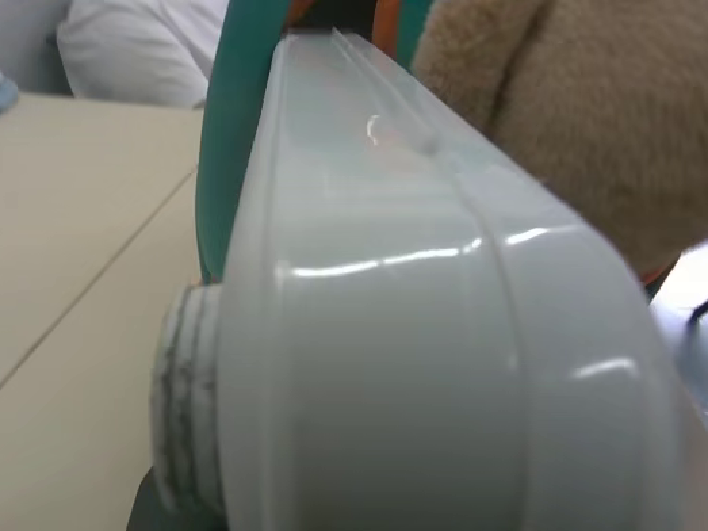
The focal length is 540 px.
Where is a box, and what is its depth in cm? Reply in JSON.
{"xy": [427, 408], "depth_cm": 4.9}
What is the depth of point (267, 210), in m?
0.063
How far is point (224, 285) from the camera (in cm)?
6.2
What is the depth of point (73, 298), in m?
0.373
